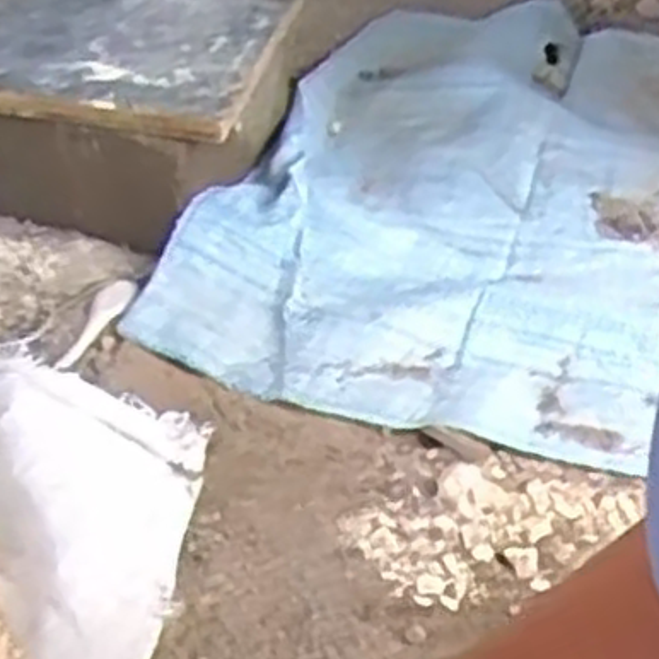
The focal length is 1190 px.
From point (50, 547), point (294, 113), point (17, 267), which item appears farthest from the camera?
point (294, 113)

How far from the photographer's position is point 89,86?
885 mm

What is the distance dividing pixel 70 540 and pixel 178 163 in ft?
1.086

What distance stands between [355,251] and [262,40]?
194 millimetres

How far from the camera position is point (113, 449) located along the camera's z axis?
72.0 cm

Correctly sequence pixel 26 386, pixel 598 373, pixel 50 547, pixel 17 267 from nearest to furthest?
pixel 50 547
pixel 26 386
pixel 598 373
pixel 17 267

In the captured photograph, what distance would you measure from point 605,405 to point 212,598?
0.297m

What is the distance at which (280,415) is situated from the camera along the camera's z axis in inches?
31.59

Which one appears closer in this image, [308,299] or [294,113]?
[308,299]

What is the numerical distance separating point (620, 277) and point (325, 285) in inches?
8.55

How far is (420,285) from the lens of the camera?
889 mm

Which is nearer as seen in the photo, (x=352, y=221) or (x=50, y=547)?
(x=50, y=547)

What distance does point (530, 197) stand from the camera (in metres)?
0.978

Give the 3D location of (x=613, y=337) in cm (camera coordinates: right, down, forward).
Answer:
(19.7, 0.6, 83.2)

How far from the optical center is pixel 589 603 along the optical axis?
0.369 metres

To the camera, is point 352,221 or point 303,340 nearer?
point 303,340

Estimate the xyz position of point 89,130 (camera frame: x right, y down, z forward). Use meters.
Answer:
(-0.175, -0.145, 0.875)

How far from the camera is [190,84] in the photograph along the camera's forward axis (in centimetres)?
89.9

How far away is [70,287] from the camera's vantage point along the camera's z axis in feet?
2.907

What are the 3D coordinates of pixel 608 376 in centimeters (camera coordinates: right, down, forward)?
(19.1, 3.2, 81.7)

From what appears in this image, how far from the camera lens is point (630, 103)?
3.574 feet

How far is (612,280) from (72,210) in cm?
42.0

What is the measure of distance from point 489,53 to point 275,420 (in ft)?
1.674
